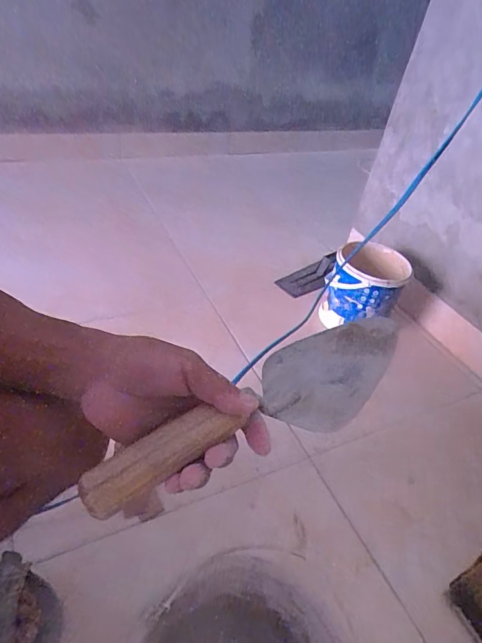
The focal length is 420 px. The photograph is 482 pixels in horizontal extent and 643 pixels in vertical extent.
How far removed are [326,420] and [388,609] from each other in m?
0.451

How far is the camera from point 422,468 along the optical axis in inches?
31.34

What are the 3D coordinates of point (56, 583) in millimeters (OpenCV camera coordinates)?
(-255, 362, 581)

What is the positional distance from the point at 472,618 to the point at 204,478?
554mm

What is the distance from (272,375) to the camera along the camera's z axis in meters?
0.372

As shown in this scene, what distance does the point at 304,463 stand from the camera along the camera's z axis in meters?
0.761

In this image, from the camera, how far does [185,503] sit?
690mm

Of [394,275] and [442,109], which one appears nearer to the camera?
[442,109]

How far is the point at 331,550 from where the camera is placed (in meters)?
0.659

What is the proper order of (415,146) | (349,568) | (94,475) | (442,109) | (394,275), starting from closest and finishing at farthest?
1. (94,475)
2. (349,568)
3. (442,109)
4. (415,146)
5. (394,275)

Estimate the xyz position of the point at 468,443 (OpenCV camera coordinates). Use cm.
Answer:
(46.0, 24.6, 84.9)

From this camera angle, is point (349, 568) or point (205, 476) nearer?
point (205, 476)

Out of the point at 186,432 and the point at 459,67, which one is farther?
the point at 459,67

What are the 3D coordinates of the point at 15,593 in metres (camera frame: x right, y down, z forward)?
(-0.291, 0.351, 0.543)

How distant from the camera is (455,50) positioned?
625mm

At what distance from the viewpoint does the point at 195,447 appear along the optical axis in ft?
0.938

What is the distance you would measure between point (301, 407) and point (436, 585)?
498 mm

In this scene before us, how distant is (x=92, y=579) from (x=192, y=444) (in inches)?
17.97

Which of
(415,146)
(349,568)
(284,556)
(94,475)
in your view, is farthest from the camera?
(415,146)

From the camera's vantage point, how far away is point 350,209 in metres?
1.394

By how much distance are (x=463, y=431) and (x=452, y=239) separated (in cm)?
43.0

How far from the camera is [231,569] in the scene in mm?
497

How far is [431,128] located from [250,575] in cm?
89.0
